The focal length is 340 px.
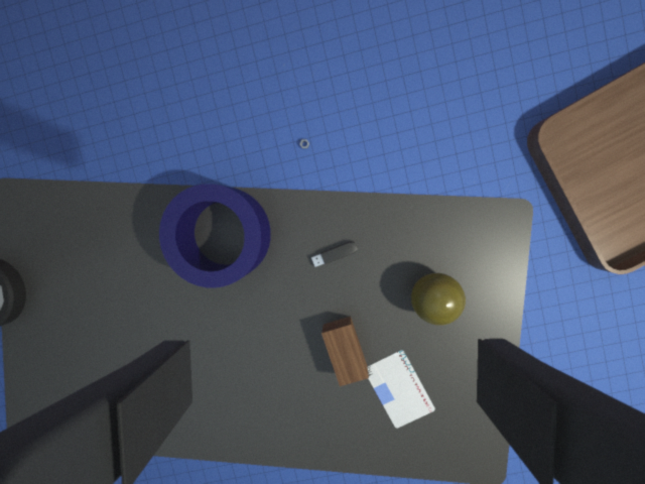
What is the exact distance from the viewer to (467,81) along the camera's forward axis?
381mm

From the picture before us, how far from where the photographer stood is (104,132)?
41.2 cm

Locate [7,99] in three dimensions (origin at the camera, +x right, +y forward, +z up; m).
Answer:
(-0.383, 0.416, 0.173)

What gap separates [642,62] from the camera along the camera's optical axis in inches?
14.51

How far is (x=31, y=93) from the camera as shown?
1.356 feet

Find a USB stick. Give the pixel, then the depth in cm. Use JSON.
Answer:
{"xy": [335, 253], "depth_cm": 39.9}

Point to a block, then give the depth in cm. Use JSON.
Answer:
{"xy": [345, 351], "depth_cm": 38.7}

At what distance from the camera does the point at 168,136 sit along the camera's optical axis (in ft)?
1.338

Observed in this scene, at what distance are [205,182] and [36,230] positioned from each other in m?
0.225

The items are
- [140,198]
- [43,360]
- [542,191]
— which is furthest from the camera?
[43,360]

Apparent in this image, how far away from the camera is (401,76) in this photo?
38.5 centimetres

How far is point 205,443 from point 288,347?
0.171m

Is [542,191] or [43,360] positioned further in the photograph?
[43,360]

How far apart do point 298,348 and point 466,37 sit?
1.328 ft

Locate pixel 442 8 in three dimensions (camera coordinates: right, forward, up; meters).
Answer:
(0.132, 0.376, 0.256)

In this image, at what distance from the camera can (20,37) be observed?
16.06 inches

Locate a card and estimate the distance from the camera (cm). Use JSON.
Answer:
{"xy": [399, 389], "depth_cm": 41.8}

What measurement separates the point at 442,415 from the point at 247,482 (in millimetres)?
265

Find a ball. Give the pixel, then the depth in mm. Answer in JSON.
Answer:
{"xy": [437, 298], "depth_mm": 350}

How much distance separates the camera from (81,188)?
42.0cm

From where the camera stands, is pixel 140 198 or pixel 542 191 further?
pixel 140 198
